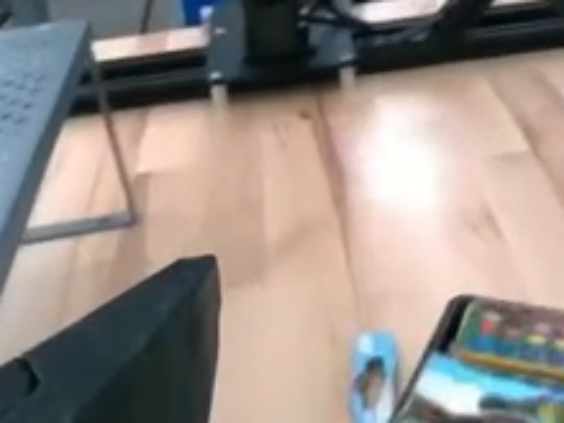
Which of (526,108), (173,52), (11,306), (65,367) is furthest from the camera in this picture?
(173,52)

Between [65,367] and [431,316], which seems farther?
[431,316]

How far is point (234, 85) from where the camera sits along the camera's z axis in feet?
2.273

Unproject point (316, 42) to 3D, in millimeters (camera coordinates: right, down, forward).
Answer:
(30, -145, 706)

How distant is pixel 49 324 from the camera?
474mm

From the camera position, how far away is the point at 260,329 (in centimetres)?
44.1

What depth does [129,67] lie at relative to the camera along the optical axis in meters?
0.739

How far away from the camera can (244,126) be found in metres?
0.649

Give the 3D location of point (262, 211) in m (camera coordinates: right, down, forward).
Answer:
(-0.011, -0.001, 0.538)

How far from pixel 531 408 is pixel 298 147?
1.289 feet

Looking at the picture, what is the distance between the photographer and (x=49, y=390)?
2.83 inches

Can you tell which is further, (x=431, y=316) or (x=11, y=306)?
(x=11, y=306)

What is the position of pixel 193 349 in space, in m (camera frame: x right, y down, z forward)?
(-0.010, 0.015, 0.095)

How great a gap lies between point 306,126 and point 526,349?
399mm

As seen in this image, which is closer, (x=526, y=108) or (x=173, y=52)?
(x=526, y=108)

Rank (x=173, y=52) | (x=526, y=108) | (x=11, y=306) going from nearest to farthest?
(x=11, y=306) < (x=526, y=108) < (x=173, y=52)

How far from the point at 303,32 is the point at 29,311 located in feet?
1.096

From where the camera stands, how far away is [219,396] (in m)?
0.404

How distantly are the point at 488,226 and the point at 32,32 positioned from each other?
28.6 centimetres

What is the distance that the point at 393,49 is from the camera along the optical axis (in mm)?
689

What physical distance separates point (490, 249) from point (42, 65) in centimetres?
26.1

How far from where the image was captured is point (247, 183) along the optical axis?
0.573 meters

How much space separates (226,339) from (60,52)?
17.4 cm
